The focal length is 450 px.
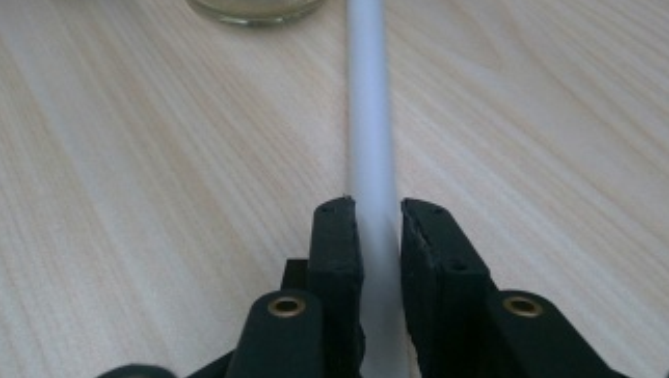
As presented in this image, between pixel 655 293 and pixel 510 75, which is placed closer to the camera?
pixel 655 293

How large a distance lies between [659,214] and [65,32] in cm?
19.4

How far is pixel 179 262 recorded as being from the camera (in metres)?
0.112

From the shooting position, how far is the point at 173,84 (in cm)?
14.3

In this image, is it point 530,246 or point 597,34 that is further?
point 597,34

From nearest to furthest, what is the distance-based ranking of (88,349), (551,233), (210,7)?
(88,349) → (551,233) → (210,7)

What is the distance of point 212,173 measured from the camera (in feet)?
0.415

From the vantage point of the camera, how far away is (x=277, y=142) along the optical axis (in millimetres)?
133

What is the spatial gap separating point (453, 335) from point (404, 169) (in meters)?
0.058

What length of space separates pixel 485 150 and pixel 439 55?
1.63 inches

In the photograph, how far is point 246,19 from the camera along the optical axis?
0.153 meters

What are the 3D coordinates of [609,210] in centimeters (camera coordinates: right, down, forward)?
(7.8, 0.6, 12.7)

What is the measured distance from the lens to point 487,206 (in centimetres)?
12.5

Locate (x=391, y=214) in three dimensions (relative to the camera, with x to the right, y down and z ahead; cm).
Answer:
(1.2, 0.6, 9.9)

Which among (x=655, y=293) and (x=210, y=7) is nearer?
(x=655, y=293)

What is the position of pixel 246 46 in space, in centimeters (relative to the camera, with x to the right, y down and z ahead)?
(-3.0, -4.8, 15.4)

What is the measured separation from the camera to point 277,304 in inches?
2.73

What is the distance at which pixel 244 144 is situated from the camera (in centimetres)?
13.2

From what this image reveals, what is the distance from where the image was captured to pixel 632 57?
16.1 centimetres

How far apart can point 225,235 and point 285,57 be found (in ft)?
0.221

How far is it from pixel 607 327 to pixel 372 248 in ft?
0.211

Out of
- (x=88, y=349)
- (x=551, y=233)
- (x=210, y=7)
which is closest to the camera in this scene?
(x=88, y=349)
